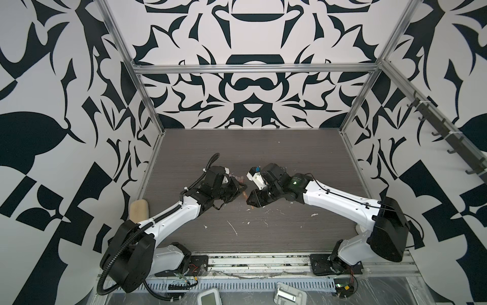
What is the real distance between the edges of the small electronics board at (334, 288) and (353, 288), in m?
0.07
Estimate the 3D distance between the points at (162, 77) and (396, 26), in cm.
109.8
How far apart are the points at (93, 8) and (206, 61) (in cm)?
45.7
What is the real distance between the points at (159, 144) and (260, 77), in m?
0.73
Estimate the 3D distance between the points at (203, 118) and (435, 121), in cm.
107.4
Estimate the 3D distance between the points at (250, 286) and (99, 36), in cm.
113.1
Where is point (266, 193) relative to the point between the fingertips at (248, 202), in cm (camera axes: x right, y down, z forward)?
6.0, -5.7, -10.1
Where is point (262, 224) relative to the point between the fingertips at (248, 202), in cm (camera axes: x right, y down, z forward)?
6.2, 12.4, 8.7
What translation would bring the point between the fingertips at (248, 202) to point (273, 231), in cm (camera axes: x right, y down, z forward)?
11.1, 14.8, 6.6
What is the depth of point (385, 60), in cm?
89.7
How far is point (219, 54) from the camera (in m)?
0.92
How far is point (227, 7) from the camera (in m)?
0.76
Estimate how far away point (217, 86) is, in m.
1.04
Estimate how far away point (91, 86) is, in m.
0.71
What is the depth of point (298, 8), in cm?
77.4
